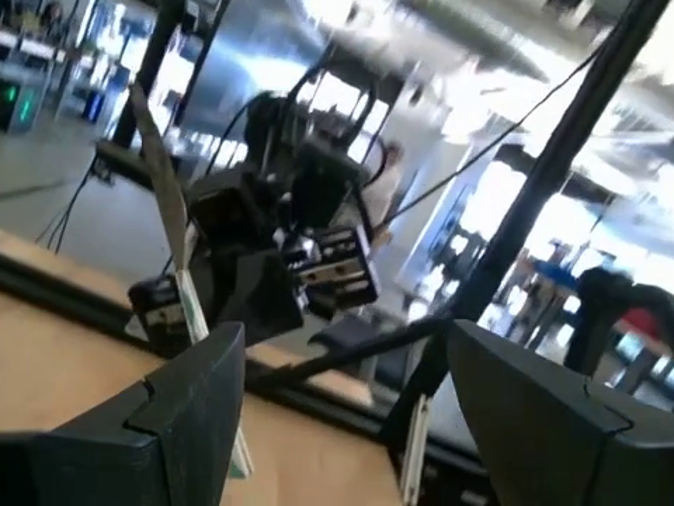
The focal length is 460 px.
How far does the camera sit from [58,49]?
4585mm

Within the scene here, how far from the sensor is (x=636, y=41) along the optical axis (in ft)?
1.967

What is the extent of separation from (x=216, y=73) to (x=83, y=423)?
105.6 centimetres

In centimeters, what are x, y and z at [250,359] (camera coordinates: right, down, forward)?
(-14.1, 17.2, 72.8)

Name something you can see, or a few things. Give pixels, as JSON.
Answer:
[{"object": "utensil", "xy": [166, 224]}]

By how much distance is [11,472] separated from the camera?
0.113 feet

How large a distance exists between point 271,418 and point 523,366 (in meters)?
0.616

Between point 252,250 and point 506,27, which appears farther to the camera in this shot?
point 506,27

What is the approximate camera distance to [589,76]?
0.620m

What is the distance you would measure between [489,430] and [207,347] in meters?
0.057

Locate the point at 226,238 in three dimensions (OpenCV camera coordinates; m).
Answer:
(-0.083, -0.011, 0.334)

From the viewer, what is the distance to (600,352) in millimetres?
758

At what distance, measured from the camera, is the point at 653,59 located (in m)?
3.533

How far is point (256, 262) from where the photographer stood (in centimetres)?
29.8

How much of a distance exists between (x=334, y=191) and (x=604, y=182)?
4.978m

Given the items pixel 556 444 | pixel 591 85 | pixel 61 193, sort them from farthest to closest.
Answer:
pixel 61 193
pixel 591 85
pixel 556 444

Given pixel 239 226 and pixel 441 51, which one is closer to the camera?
pixel 239 226

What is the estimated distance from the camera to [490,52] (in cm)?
410.8
